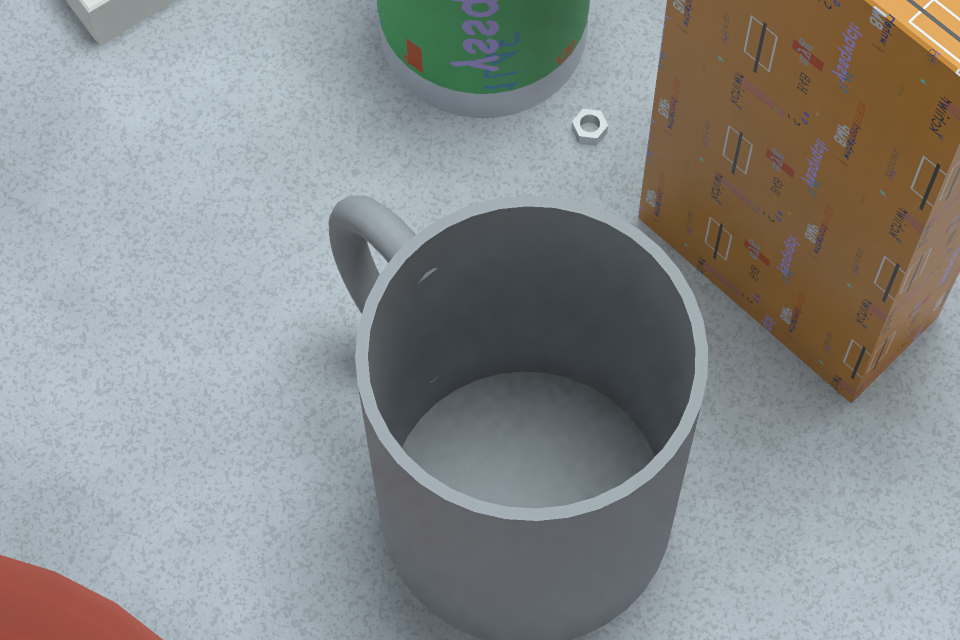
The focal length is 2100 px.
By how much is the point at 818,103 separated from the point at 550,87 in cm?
15.8

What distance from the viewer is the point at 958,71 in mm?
445

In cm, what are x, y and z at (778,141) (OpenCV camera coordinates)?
(7.5, -4.5, 52.8)

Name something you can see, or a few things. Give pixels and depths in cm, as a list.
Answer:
- mug (522,406): 60.4 cm

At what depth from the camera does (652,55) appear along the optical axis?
656 mm

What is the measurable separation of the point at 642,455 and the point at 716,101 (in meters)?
0.113

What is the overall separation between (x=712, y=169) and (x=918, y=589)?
13.1cm

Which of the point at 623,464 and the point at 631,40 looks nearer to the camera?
the point at 623,464

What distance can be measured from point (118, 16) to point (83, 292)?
0.091 m

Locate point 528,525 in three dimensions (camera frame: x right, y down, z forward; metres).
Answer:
(0.011, 0.047, 0.483)

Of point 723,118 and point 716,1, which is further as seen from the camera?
point 723,118

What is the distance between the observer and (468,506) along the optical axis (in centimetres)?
48.1

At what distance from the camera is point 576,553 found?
507 millimetres

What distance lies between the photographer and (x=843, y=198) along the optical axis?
0.523 meters

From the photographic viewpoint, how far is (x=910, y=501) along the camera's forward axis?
59.6 cm

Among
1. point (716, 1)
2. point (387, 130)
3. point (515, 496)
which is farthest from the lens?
point (387, 130)

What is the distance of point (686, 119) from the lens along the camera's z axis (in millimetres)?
560

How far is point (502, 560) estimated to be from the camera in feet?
1.670
